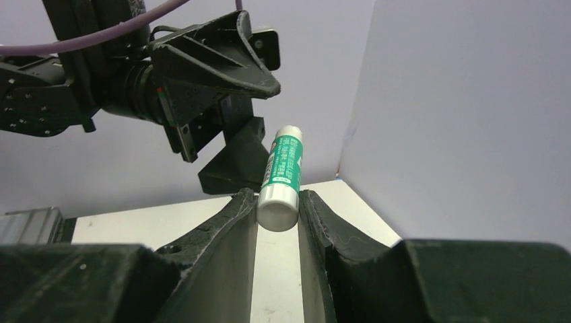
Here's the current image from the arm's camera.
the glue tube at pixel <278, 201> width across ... 1.8 centimeters
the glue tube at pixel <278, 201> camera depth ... 12.8 centimeters
